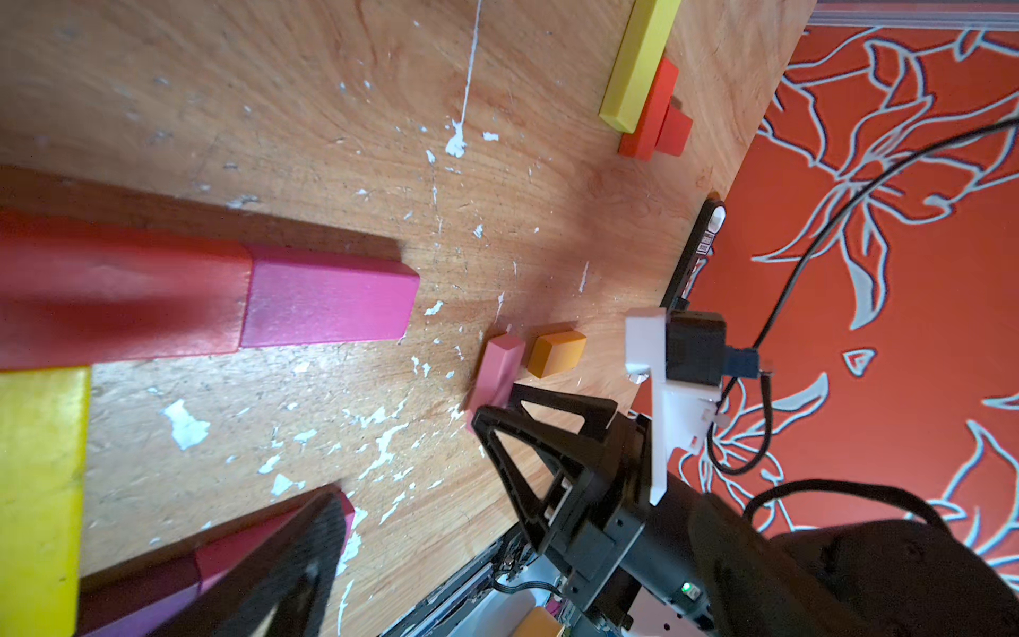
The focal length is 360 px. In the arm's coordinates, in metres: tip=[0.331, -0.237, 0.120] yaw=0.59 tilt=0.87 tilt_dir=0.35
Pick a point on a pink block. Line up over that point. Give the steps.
Pink block: pixel (320, 297)
Where the gripper would land: (333, 337)
Offset right in the picture ≈ -0.003 m
Offset up in the picture ≈ 0.027 m
Picture right, in the arm's axes = (cos(yaw), sin(yaw)) = (cos(0.59), sin(0.59)) = (0.831, 0.556)
Picture up, in the arm's axes = (-sin(yaw), cos(yaw)) = (-0.556, 0.831)
Move = offset right × picture right + offset up × picture up = -0.003 × (0.831, 0.556) + 0.027 × (-0.556, 0.831) = (-0.018, 0.021) m
New position = tip + move = (0.331, -0.237) + (-0.018, 0.021) = (0.313, -0.216) m
Distance to move = √((-0.018)² + 0.021²) = 0.028 m
Lined up to begin with (within 0.02 m)? 0.028 ≥ 0.02, so no
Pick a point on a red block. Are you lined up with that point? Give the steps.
Red block: pixel (108, 293)
Where the gripper would land: (333, 337)
Offset right in the picture ≈ -0.045 m
Offset up in the picture ≈ 0.051 m
Picture right, in the arm's axes = (cos(yaw), sin(yaw)) = (cos(0.59), sin(0.59)) = (0.831, 0.556)
Picture up, in the arm's axes = (-sin(yaw), cos(yaw)) = (-0.556, 0.831)
Move = offset right × picture right + offset up × picture up = -0.045 × (0.831, 0.556) + 0.051 × (-0.556, 0.831) = (-0.066, 0.017) m
New position = tip + move = (0.331, -0.237) + (-0.066, 0.017) = (0.265, -0.220) m
Distance to move = √((-0.066)² + 0.017²) = 0.068 m
Lined up (within 0.02 m)? 0.068 ≥ 0.02, so no
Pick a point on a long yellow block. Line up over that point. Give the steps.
Long yellow block: pixel (635, 85)
Where the gripper would land: (333, 337)
Offset right in the picture ≈ 0.201 m
Offset up in the picture ≈ 0.068 m
Picture right, in the arm's axes = (cos(yaw), sin(yaw)) = (cos(0.59), sin(0.59)) = (0.831, 0.556)
Picture up, in the arm's axes = (-sin(yaw), cos(yaw)) = (-0.556, 0.831)
Move = offset right × picture right + offset up × picture up = 0.201 × (0.831, 0.556) + 0.068 × (-0.556, 0.831) = (0.129, 0.168) m
New position = tip + move = (0.331, -0.237) + (0.129, 0.168) = (0.460, -0.069) m
Distance to move = √(0.129² + 0.168²) = 0.212 m
Lined up to begin with (within 0.02 m)? 0.212 ≥ 0.02, so no
